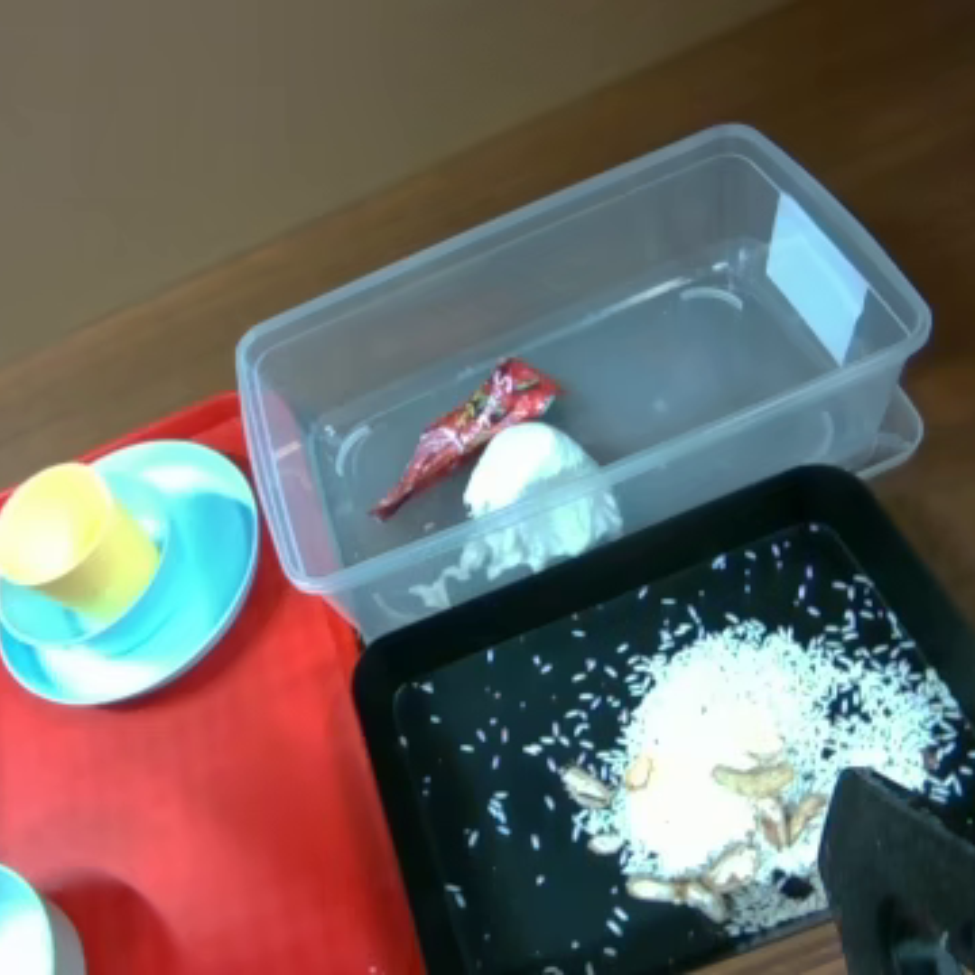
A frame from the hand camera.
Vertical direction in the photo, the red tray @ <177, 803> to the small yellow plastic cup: up.
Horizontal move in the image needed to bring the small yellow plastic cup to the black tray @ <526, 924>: right.
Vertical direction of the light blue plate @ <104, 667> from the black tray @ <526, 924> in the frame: up
